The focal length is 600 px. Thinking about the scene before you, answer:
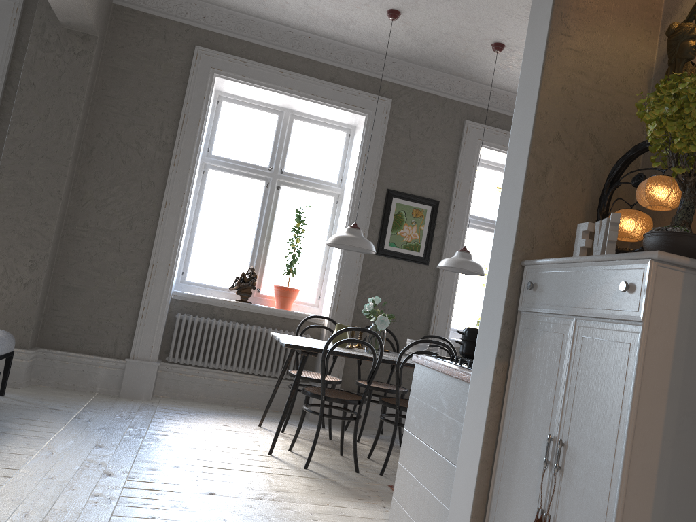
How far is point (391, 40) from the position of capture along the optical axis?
509 centimetres

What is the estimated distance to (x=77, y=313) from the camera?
189 inches

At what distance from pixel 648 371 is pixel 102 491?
2427 millimetres

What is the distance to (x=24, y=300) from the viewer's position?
453 cm

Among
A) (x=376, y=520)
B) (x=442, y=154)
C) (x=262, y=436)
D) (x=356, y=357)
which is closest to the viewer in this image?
(x=376, y=520)

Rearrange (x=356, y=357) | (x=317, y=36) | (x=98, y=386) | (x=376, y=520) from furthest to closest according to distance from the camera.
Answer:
(x=317, y=36), (x=98, y=386), (x=356, y=357), (x=376, y=520)

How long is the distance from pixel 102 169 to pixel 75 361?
155 cm

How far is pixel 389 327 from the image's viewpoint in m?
5.48

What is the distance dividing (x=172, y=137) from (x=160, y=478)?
298cm

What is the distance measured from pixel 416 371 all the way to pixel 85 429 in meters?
2.20

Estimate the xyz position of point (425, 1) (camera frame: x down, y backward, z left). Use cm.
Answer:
(-188, -437, -38)

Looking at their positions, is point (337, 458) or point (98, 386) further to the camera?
point (98, 386)

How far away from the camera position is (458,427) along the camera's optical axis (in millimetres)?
2362

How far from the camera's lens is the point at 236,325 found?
5237mm

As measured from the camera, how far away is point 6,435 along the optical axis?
3324mm

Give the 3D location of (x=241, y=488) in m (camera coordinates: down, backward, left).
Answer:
(1.19, -3.15, 0.69)

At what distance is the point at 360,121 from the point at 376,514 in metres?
3.66

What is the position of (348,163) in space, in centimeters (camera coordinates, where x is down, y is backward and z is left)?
(-94, -581, 25)

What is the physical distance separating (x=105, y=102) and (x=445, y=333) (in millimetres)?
3537

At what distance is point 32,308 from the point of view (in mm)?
4540

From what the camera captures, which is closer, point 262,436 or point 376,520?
point 376,520

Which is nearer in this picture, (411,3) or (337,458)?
(337,458)

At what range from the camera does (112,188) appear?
16.1 feet
